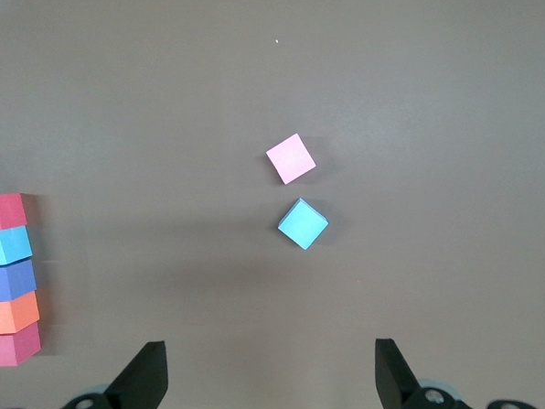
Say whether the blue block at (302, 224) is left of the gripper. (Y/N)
N
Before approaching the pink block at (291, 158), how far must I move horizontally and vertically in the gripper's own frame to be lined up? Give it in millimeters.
9 mm to the right, 106 mm up
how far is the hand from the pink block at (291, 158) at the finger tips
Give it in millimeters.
~438 mm
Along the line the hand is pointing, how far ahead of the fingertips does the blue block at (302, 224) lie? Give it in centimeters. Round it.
~43 cm
